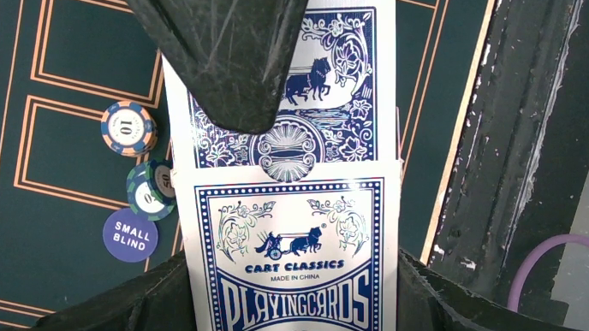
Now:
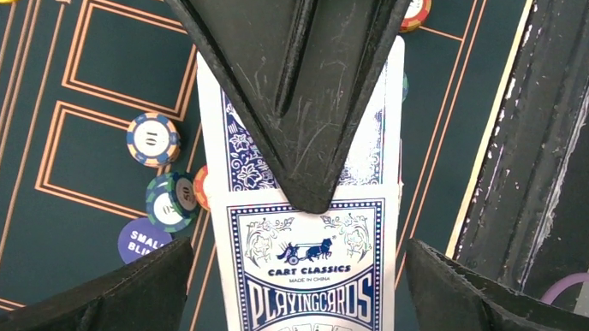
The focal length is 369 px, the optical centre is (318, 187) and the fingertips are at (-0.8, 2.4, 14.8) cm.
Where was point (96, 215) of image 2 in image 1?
[78, 209]
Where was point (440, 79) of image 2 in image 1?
[415, 50]
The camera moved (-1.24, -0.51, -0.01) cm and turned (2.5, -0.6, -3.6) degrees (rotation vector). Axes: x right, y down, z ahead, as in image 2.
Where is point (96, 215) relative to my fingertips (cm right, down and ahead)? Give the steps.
In image 1: (78, 209)
Lens distortion: small
Corrected for the turn = (78, 209) rotated by (-2.5, 0.6, 3.6) degrees = (81, 210)
Disparity in x = 81 - 96 = -15 px
Pixels from centre = 81 - 318 = -237 px
Depth = (focal length · move right - pixels from centre · move ahead) / disparity = (369 · (-1.24) - (-237) · (-0.01)) / (-15) = (-457.56 - 2.37) / (-15) = -459.93 / (-15) = 30.7 cm
Right of the camera ≈ -18.7 cm
Down from the camera ≈ 2.4 cm
Offset = (right, down, depth) - fingertips = (-18.7, 2.4, 30.7) - (-0.8, 2.4, 14.8) = (-17.9, 0.0, 15.9) cm
If I closed now, would that point be between the fingertips? no
